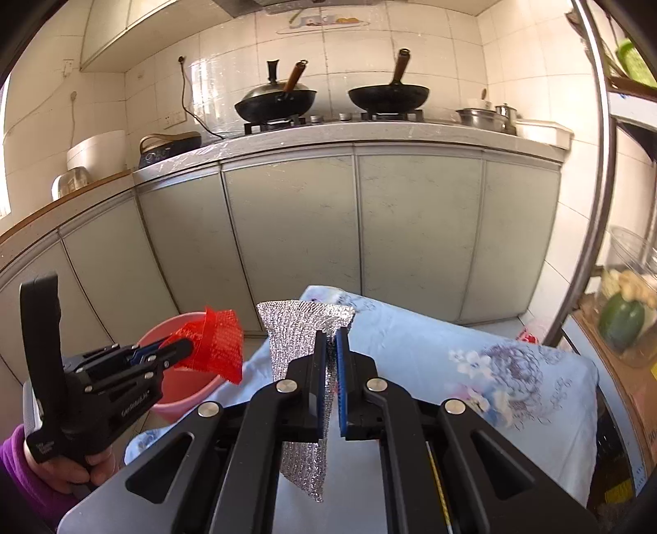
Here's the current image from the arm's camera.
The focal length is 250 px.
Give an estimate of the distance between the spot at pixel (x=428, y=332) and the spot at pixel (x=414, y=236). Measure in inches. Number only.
18.0

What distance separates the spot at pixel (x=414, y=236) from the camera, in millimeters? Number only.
750

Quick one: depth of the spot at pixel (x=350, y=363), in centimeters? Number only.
9.4

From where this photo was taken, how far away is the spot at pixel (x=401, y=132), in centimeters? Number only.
58.1

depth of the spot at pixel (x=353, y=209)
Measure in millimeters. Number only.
718

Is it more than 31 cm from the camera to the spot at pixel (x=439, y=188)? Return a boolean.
true

